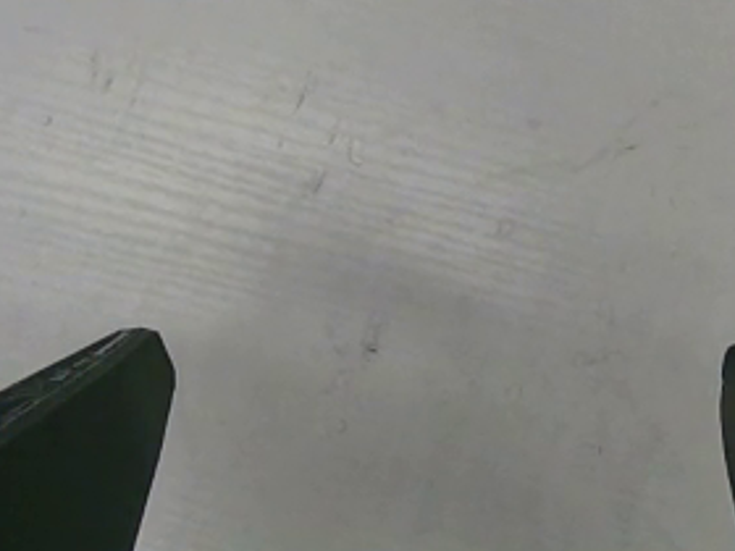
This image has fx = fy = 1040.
sensor-to-point at (250, 163) distance ... 10.6 in
the point at (135, 358) camera range ... 5.6 in
3D dist the point at (570, 11) to the point at (90, 163) ... 5.2 in
camera depth of the point at (90, 163) ... 10.5 in
